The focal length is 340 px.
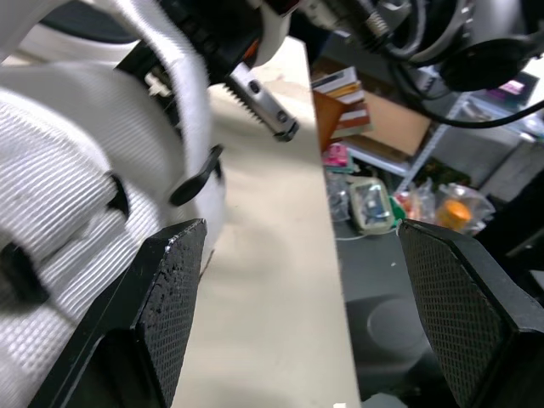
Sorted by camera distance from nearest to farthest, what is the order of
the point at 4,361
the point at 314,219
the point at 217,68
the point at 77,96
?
the point at 4,361 → the point at 77,96 → the point at 217,68 → the point at 314,219

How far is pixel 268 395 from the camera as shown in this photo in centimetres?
11.8

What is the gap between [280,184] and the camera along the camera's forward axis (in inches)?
8.90

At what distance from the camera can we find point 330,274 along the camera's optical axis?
7.00 inches

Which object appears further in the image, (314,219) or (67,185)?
(314,219)

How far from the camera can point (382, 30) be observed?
14.0 centimetres

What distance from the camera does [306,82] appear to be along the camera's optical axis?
415mm

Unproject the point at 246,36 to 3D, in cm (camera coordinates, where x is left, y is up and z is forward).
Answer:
(1.2, 6.9, 13.7)

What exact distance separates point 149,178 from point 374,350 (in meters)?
0.28

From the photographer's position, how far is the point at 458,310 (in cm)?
7.1

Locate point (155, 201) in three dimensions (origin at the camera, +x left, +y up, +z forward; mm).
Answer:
(36, 1, 102)

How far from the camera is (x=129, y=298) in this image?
6.2 cm

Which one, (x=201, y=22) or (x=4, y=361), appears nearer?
(x=4, y=361)

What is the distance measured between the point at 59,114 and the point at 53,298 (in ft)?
0.17

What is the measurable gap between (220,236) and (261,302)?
4.0 centimetres

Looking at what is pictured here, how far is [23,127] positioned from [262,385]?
0.355 ft

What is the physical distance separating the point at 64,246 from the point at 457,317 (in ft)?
0.28

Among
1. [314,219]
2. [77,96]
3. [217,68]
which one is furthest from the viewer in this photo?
[314,219]

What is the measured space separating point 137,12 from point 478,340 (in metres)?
0.12

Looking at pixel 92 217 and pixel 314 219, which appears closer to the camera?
pixel 92 217

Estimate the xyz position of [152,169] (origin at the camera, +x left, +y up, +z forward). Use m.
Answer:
(0.039, 0.011, 0.106)

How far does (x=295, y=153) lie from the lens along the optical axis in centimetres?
26.7

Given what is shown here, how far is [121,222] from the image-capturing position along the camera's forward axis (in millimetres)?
83
